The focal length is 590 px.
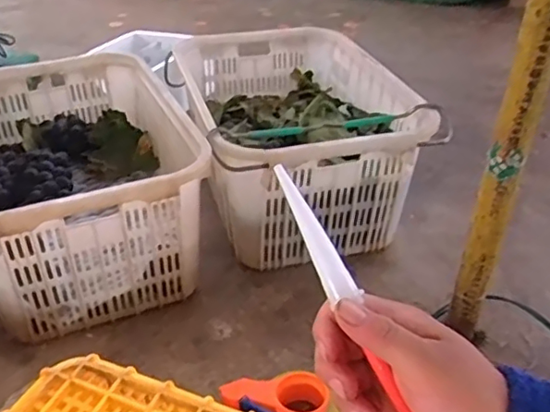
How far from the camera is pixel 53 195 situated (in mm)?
1082

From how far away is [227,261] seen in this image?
1.120 m

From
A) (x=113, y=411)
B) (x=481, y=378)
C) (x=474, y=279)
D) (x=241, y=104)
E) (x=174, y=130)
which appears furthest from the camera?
(x=241, y=104)

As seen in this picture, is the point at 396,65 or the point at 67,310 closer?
the point at 67,310

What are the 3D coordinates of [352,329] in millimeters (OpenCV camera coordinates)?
(40, 63, 304)

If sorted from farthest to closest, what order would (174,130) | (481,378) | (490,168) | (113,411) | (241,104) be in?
(241,104) → (174,130) → (490,168) → (113,411) → (481,378)

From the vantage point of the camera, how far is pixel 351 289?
323mm

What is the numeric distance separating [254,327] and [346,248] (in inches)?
9.96

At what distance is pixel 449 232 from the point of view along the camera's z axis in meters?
1.218

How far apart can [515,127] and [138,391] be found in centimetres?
56.4

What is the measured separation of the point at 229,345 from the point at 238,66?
677 mm

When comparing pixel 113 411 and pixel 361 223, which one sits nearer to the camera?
pixel 113 411

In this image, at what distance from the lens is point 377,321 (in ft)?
1.001

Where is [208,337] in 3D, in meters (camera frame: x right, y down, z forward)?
(-0.110, 0.218, 0.977)

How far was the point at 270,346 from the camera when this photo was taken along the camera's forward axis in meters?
0.964

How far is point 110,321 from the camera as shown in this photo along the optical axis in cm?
97.2

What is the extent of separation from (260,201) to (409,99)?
13.49 inches

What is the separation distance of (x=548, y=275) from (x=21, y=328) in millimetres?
965

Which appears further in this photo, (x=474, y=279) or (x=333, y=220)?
(x=333, y=220)

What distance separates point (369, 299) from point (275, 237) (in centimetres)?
75.5

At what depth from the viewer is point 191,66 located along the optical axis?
1332mm

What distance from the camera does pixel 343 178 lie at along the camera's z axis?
1.038 meters

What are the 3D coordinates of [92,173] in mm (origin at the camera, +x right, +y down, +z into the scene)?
(-363, -66, 1167)
